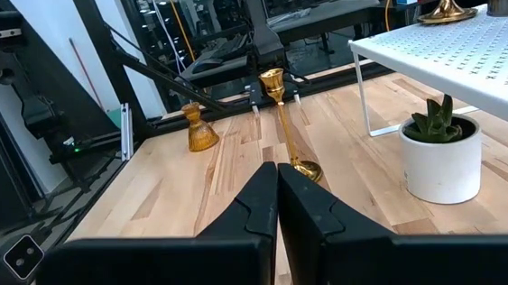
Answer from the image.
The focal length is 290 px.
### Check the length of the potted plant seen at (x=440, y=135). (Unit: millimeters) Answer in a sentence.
I'd say 109 mm.

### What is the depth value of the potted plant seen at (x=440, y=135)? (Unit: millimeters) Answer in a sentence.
The potted plant seen at (x=440, y=135) sits about 292 mm away.

